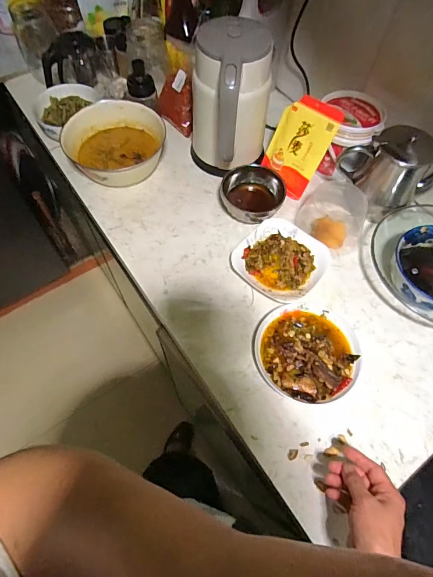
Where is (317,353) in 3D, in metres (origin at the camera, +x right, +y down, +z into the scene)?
(0.159, 0.103, 0.549)

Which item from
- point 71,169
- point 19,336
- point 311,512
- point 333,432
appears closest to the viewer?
point 311,512

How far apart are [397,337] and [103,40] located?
3.136 ft

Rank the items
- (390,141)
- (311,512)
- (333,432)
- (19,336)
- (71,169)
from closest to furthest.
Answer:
(311,512) → (333,432) → (390,141) → (71,169) → (19,336)

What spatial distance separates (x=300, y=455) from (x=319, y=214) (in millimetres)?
425

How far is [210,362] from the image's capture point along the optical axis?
0.564 m

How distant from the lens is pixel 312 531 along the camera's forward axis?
1.508ft

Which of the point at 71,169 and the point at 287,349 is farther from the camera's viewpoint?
the point at 71,169

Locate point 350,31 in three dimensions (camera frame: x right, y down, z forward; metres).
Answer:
(0.253, -0.486, 0.657)

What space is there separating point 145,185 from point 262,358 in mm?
444

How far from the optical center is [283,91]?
0.895 meters

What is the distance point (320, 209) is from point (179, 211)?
27.8cm

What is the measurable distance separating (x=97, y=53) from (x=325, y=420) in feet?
3.032

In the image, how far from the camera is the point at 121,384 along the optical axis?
1.277m

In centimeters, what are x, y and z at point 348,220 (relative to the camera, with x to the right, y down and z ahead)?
(26.4, -13.5, 69.4)

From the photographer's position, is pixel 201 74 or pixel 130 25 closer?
pixel 201 74

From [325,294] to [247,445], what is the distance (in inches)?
11.23

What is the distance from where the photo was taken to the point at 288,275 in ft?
2.043

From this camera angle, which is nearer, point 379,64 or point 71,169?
point 379,64

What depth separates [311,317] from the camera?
59.0 cm

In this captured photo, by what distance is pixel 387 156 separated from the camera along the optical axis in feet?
1.976

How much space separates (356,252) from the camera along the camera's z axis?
2.199 ft

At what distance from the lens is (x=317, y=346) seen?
0.562 m
